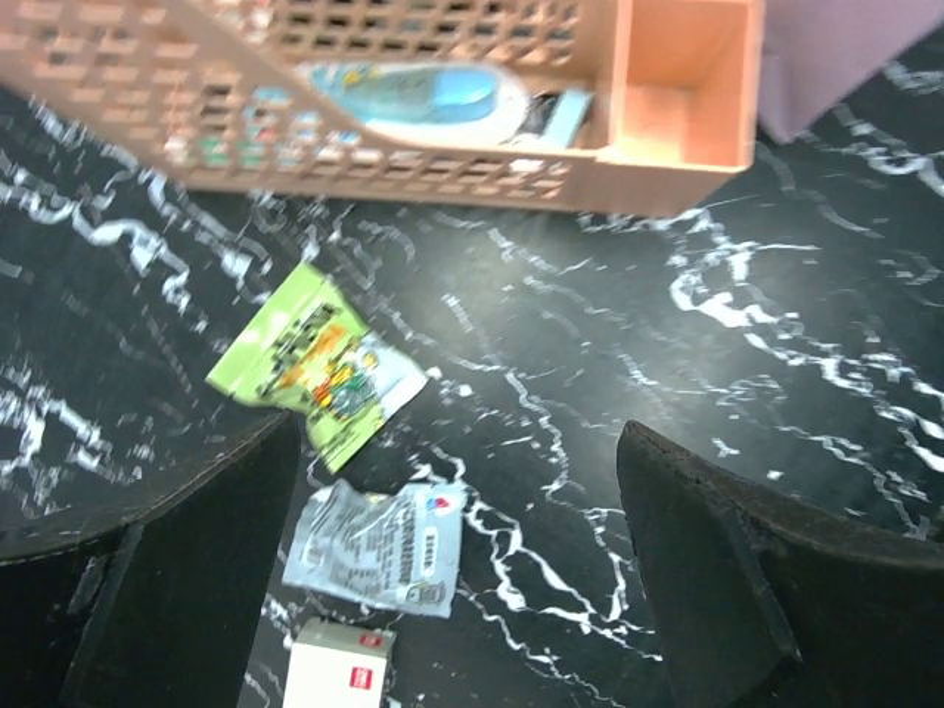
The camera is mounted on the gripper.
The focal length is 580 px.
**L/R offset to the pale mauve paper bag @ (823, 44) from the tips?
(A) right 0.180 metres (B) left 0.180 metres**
A

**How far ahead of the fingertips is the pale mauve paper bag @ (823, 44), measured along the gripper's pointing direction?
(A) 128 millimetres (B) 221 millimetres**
B

